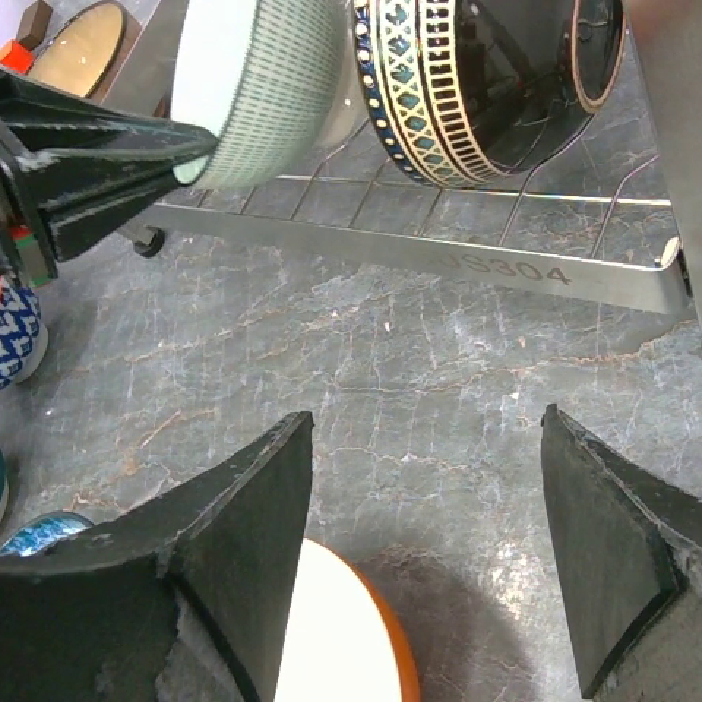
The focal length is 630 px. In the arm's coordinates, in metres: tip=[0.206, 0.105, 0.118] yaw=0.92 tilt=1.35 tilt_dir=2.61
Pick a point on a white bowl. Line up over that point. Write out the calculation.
White bowl: pixel (261, 59)
Going straight down, the gripper lands at: (567, 507)
Offset right in the picture ≈ -0.057 m
Offset up in the picture ≈ 0.138 m
Picture right, in the arm's axes = (cos(yaw), sin(yaw)) = (cos(0.92), sin(0.92)) = (0.606, 0.796)
Picture up, in the arm's axes = (-sin(yaw), cos(yaw)) = (-0.796, 0.606)
Move = offset right × picture right + offset up × picture up = -0.057 × (0.606, 0.796) + 0.138 × (-0.796, 0.606) = (-0.144, 0.038) m
New position = tip + move = (0.206, 0.105) + (-0.144, 0.038) = (0.062, 0.143) m
Length of the move = √((-0.144)² + 0.038²) = 0.149 m
Already lined up (within 0.02 m)? 0.149 ≥ 0.02, so no
